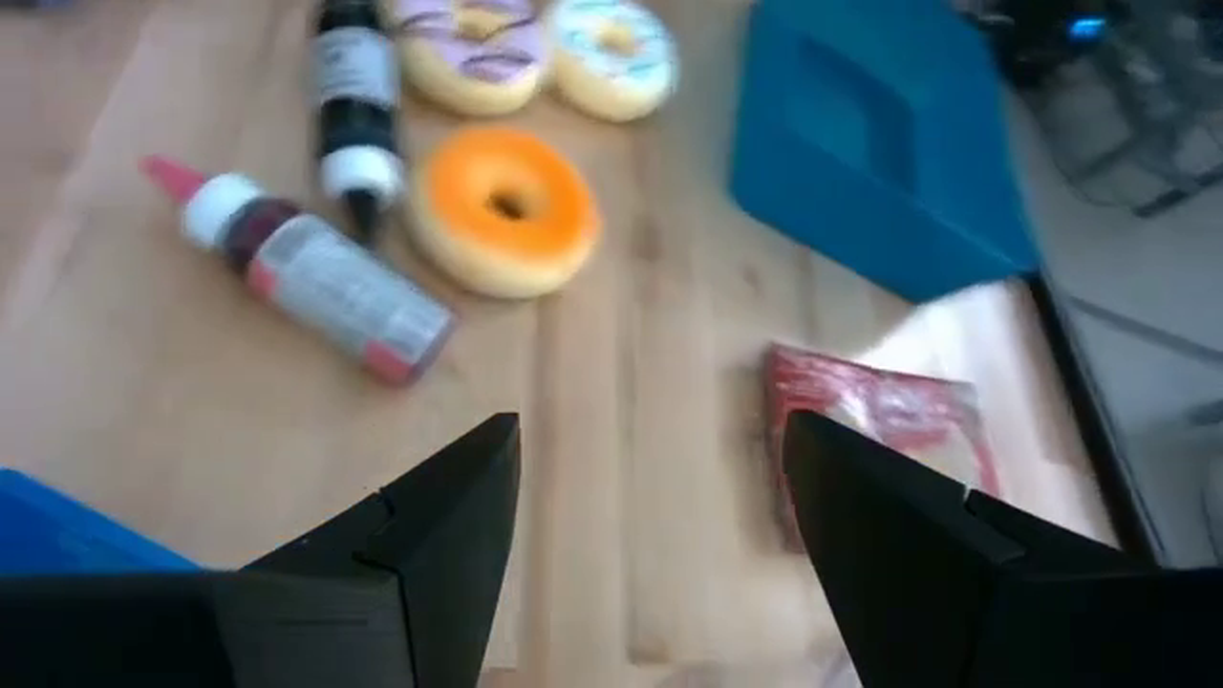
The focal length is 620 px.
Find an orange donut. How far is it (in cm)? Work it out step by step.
Position in the image: (507, 222)
Endpoints: (438, 148), (569, 279)
Apparent size = sqrt((569 - 438)^2 + (279 - 148)^2) = 185 px
Actual size ≈ 7.8 cm
Distance from the camera = focal length * actual size / apparent size = 620 * 7.8 / 185 = 26.1 cm
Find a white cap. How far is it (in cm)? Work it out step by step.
Position in the image: (226, 192)
Endpoints: (190, 237), (245, 177)
Apparent size = sqrt((245 - 190)^2 + (237 - 177)^2) = 81 px
Actual size ≈ 2.8 cm
Distance from the camera = focal length * actual size / apparent size = 620 * 2.8 / 81 = 21.4 cm
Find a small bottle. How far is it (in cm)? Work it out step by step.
Position in the image: (312, 274)
Endpoints: (146, 159), (435, 355)
Apparent size = sqrt((435 - 146)^2 + (355 - 159)^2) = 349 px
Actual size ≈ 13.0 cm
Distance from the camera = focal length * actual size / apparent size = 620 * 13.0 / 349 = 23.1 cm
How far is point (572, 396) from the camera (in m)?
0.272
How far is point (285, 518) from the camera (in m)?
0.205
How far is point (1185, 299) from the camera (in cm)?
278.5
